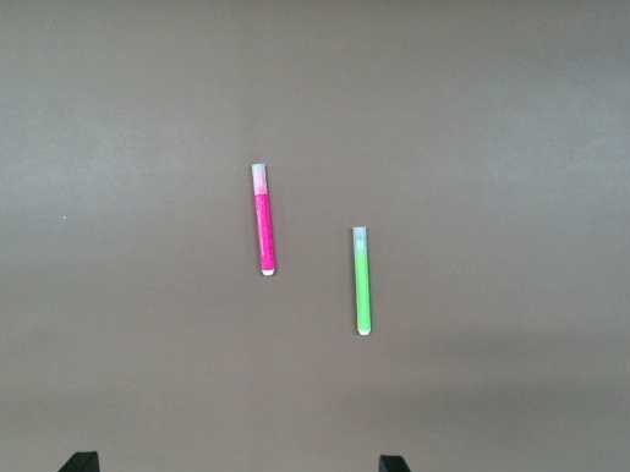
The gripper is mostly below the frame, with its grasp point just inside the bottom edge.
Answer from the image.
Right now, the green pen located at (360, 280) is 17.3 inches from the gripper tips.
